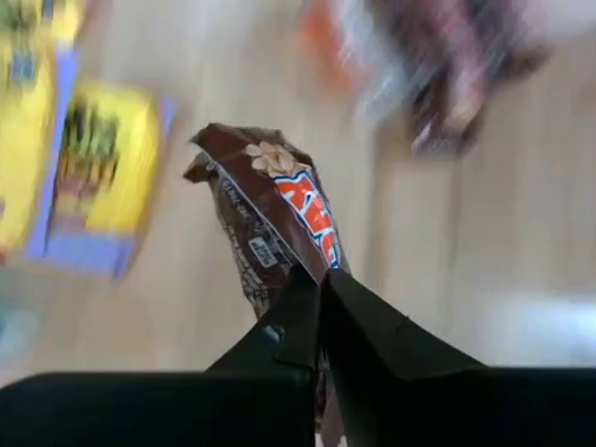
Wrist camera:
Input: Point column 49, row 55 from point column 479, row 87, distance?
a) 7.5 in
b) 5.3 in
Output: a
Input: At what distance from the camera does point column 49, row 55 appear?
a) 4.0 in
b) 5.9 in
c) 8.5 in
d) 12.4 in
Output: b
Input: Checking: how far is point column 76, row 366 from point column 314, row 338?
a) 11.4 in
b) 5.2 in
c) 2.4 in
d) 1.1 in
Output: b
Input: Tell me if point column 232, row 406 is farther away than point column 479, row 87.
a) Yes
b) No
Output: b
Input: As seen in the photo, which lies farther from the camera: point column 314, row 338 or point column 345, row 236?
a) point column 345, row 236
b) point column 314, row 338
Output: a
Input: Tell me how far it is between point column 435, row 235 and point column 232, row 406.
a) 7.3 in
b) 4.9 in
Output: a
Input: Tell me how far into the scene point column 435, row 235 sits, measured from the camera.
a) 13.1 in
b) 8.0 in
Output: b
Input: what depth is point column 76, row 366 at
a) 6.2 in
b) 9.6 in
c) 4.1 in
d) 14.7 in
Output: a
